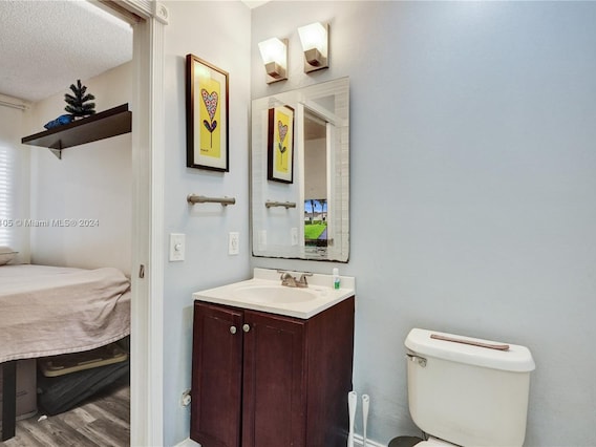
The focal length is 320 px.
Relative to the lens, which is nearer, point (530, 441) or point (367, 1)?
point (530, 441)

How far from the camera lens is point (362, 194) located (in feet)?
5.09

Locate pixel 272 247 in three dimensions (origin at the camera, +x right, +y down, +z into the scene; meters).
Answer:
(-0.15, 0.13, 1.83)

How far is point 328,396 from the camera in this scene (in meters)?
1.33

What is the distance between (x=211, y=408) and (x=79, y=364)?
127cm

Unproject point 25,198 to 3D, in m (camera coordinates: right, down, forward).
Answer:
(-2.80, -0.25, 3.32)

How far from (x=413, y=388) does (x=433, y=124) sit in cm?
108

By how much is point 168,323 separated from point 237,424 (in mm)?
523

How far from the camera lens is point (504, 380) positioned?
108 cm

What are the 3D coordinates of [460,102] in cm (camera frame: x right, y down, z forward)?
(67, -50, 133)

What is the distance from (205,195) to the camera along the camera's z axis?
1609 millimetres

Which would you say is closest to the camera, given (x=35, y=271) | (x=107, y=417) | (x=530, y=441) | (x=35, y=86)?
(x=530, y=441)

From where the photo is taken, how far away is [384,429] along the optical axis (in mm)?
1485

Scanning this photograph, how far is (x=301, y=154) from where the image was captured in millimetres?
1726

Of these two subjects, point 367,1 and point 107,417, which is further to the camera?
point 107,417

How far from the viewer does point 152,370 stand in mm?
1382

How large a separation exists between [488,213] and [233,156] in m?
1.27

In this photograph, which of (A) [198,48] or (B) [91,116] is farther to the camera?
(B) [91,116]

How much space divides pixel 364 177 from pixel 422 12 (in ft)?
2.49

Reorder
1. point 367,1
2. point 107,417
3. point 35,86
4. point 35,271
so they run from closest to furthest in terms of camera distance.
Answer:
point 367,1
point 107,417
point 35,271
point 35,86

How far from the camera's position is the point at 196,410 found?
1.47 meters

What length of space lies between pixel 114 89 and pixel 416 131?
243 centimetres

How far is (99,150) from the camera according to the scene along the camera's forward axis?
8.89 feet
